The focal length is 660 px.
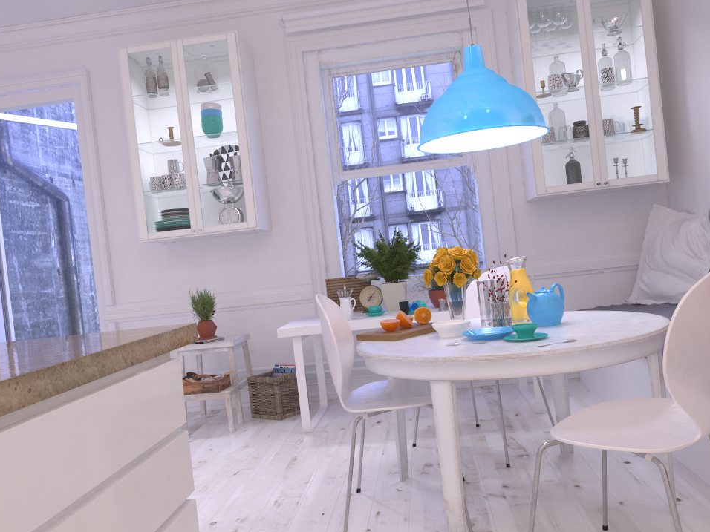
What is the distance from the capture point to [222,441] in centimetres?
381

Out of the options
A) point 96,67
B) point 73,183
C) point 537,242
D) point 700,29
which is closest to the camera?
point 700,29

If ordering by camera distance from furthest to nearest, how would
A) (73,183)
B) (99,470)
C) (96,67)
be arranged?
(73,183), (96,67), (99,470)

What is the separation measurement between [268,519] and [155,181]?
2.63 meters

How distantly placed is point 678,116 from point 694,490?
2.65m

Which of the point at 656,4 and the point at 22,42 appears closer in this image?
the point at 656,4

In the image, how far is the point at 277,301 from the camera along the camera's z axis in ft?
15.5

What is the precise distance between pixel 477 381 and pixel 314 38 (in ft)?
8.75

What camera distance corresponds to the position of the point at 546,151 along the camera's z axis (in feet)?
13.6

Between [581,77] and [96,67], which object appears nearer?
[581,77]

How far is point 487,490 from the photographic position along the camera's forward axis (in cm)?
257

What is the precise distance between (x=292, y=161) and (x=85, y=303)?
8.12 feet

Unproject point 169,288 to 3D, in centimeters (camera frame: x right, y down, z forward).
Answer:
(-136, 16, 483)

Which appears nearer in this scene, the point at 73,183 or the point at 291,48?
the point at 291,48

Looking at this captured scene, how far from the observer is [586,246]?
452 centimetres

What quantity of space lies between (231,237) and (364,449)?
2.07m

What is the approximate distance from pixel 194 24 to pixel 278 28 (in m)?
0.62

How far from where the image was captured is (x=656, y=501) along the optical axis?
229 cm

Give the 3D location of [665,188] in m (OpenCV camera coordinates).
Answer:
(2.11, -0.52, 4.46)

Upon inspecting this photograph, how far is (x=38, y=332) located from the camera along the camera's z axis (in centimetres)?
543

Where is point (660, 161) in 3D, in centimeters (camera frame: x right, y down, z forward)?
(190, -65, 408)

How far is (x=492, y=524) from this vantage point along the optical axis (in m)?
2.25

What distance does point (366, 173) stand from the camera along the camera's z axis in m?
4.80
